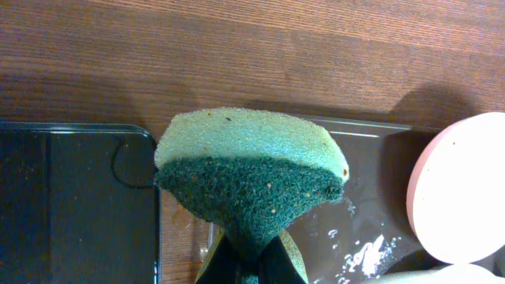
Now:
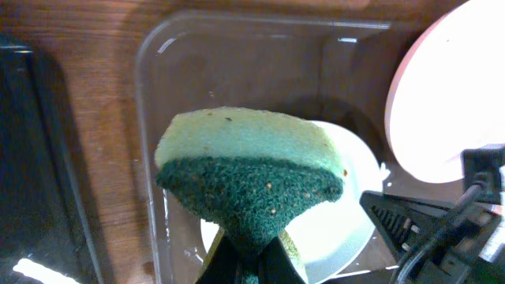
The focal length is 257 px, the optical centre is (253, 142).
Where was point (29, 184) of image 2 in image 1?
[108, 240]
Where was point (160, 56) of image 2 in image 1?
hidden
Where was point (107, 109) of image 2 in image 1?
hidden
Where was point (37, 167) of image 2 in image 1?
[118, 225]
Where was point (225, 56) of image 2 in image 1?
hidden
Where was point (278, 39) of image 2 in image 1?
hidden
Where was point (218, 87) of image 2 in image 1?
hidden
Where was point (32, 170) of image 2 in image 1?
[114, 227]
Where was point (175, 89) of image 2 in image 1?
hidden
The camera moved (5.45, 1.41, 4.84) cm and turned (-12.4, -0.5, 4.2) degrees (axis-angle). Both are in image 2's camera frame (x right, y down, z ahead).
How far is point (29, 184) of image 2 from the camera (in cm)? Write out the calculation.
Same point in image 1: (108, 240)
Lens distortion: small
Without the rotation = (108, 240) rotated by (12.4, 0.5, -4.2) degrees = (124, 189)
Parallax in x = 124 − 29 = 95 px
Pixels from centre = 124 − 253 = -129 px
Depth = (focal length × move right − pixels from centre × move ahead) ÷ parallax = (257 × 5.45 − (-129) × 4.84) ÷ 95 = (1400.65 − (-624.36)) ÷ 95 = 2025.01 ÷ 95 = 21.3 cm
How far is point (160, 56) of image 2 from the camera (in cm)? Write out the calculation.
Same point in image 1: hidden, so can't triangulate
Depth by eye ≈ 20.6 cm
